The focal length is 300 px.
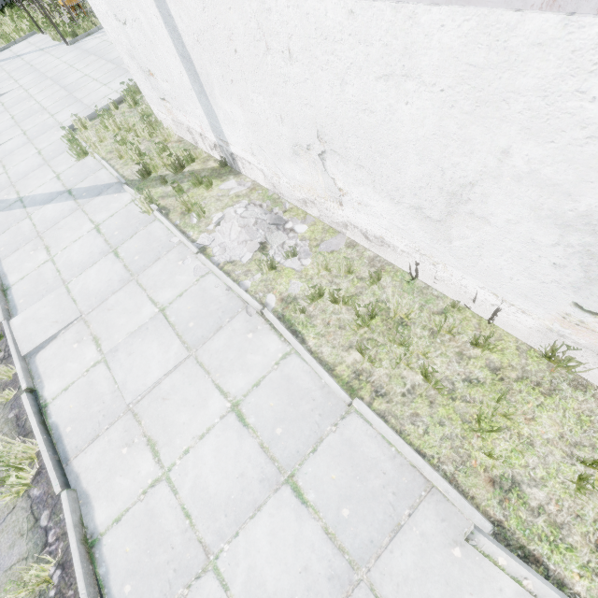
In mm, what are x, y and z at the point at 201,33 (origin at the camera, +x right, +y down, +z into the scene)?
(-1237, -3367, 3787)

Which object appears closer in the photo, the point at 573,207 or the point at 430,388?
the point at 573,207

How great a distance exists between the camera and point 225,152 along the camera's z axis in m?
5.88

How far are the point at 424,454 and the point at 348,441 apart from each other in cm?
74

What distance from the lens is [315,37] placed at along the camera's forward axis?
2.61m

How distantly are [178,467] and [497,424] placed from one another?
3396 millimetres

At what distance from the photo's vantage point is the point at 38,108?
10.4 m

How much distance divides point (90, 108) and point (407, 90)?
11.2 metres

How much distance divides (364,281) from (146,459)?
3.46 metres

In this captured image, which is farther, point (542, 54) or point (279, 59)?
point (279, 59)

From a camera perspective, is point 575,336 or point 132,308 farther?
point 132,308

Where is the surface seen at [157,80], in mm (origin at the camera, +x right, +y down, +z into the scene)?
(-2815, -4338, 5945)

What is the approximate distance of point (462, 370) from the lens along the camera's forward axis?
327cm

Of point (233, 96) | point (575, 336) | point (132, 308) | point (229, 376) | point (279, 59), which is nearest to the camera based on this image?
point (575, 336)

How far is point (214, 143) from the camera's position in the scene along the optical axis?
5980 mm

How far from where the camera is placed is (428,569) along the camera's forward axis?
99.4 inches

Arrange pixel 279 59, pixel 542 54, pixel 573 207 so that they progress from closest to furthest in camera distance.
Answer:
pixel 542 54
pixel 573 207
pixel 279 59

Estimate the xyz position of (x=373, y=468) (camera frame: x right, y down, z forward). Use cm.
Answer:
(74, 169, 297)

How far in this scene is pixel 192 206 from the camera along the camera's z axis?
5.57 meters

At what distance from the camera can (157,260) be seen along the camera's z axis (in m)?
5.19

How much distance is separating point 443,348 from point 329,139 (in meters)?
2.70

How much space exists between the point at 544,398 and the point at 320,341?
2.35m

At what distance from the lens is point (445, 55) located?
1.97 meters
